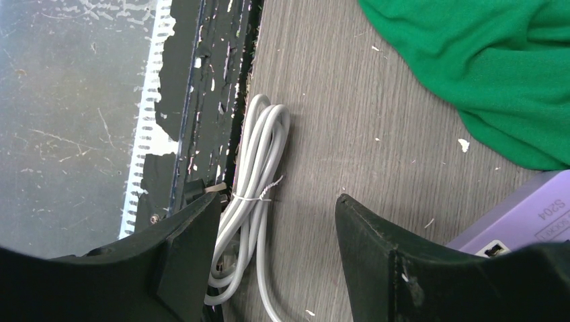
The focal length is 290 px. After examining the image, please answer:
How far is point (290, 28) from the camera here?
27.8 cm

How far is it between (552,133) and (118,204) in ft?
1.292

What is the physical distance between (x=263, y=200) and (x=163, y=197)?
129 millimetres

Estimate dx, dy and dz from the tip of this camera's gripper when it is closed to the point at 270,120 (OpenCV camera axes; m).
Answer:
(-0.006, -0.053, 0.079)

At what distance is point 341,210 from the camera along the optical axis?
0.442 ft

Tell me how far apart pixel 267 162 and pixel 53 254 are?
330 millimetres

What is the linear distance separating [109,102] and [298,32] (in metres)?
0.245

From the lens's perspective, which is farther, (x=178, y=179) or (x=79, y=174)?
(x=79, y=174)

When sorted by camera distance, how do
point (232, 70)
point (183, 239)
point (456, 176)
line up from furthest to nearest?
point (232, 70), point (456, 176), point (183, 239)

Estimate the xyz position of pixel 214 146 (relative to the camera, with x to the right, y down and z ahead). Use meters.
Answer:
(-0.069, -0.018, 0.297)

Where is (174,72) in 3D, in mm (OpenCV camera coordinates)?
(-119, -103, 321)

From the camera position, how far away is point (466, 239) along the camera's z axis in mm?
192

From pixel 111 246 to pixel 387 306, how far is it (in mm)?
76

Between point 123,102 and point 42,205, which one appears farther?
point 42,205

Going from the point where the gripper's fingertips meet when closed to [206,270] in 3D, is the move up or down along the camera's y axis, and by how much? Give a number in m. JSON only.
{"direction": "down", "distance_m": 0.028}

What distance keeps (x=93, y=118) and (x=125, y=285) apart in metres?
0.371

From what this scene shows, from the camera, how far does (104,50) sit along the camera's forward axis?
1.195 ft

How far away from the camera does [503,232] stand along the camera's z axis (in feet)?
0.590

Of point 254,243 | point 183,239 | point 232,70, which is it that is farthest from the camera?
point 232,70

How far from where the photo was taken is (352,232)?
0.112 metres

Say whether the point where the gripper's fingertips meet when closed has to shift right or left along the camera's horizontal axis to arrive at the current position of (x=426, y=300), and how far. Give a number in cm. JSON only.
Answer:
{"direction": "right", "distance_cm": 3.1}

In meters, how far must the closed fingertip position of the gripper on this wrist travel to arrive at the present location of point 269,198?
0.123

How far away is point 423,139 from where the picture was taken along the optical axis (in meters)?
0.228

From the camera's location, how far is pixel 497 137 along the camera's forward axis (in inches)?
7.87

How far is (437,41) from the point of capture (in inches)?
8.22

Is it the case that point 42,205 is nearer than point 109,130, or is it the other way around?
point 109,130

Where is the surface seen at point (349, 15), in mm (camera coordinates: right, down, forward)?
(60, -133, 258)
